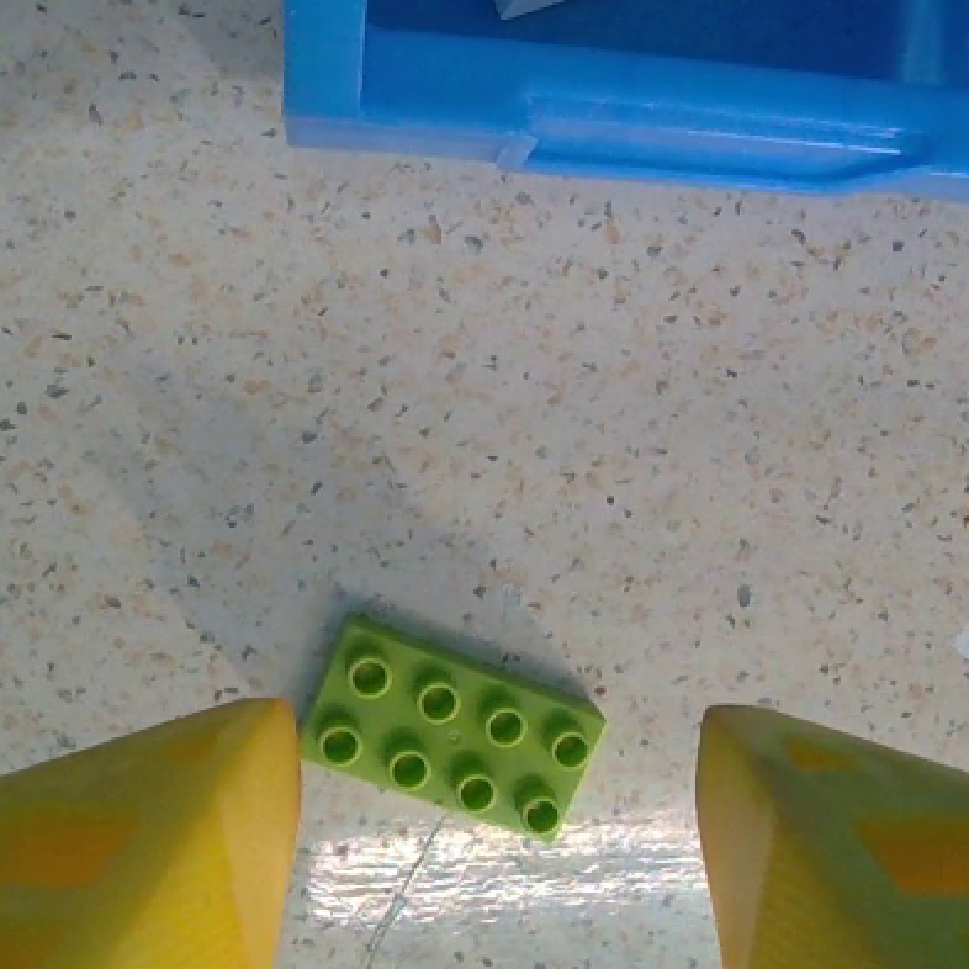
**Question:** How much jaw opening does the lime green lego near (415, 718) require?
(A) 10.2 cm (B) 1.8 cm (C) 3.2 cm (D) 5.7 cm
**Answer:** C

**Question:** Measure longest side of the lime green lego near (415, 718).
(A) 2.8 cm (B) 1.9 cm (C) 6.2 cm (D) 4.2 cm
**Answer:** C

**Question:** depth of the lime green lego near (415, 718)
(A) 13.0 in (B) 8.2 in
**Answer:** B

